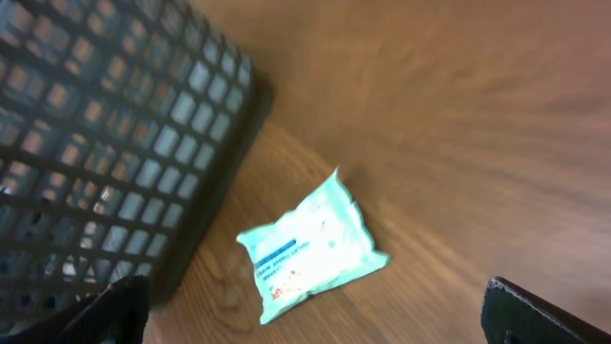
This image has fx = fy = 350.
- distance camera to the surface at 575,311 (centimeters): 16.8
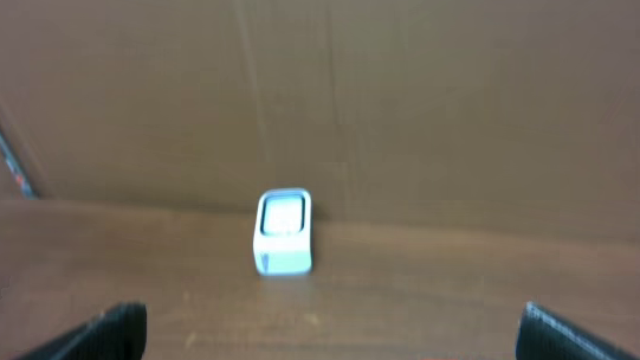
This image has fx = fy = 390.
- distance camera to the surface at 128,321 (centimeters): 8.8
